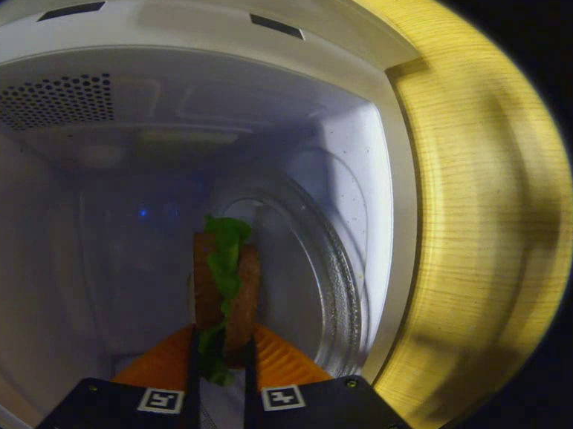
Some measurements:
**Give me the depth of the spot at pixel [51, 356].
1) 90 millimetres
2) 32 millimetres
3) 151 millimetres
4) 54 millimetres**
1

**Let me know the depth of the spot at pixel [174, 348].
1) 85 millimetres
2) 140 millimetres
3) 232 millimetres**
1

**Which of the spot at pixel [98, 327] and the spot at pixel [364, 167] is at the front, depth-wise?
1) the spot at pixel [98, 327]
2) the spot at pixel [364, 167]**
2

